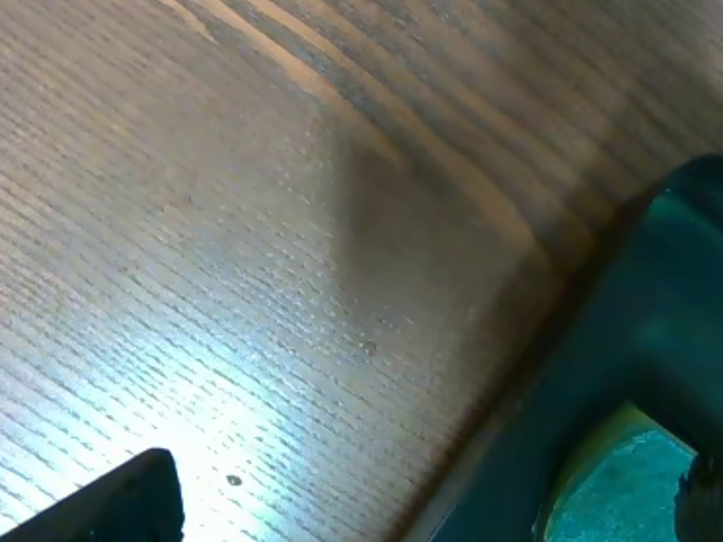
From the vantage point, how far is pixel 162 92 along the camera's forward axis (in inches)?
8.33

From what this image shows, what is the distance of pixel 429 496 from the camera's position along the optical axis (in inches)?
8.55

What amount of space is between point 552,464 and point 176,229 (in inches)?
5.91

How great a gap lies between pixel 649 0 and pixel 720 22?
0.028 meters

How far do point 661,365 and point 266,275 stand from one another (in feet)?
0.465

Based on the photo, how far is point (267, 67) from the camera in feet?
0.696

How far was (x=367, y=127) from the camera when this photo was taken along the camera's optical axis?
213 mm

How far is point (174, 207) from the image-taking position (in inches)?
8.38

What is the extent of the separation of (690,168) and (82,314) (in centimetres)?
21.1

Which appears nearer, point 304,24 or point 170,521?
point 170,521

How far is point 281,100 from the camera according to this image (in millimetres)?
213

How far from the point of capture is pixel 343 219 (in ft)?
0.702

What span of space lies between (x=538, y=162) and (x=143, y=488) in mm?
170

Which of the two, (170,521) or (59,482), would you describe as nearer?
(170,521)

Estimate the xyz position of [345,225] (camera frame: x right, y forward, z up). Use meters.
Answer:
(-0.005, 0.214, 0.015)

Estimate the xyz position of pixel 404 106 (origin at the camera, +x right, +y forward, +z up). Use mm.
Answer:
(15, 214, 56)

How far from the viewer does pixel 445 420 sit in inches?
8.52

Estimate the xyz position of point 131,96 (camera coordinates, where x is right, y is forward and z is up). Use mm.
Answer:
(-73, 212, 56)

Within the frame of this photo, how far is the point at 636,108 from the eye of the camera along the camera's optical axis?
8.47 inches

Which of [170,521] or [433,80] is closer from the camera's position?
[170,521]
